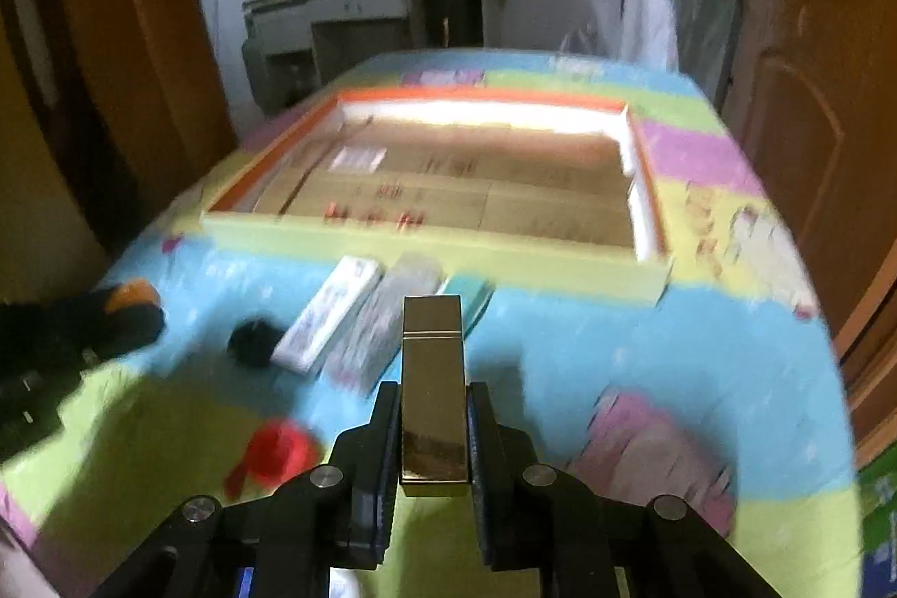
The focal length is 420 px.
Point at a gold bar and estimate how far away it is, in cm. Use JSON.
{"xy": [435, 385], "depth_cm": 11.3}
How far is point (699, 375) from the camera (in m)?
0.178
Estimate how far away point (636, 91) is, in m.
0.460
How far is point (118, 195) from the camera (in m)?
0.303
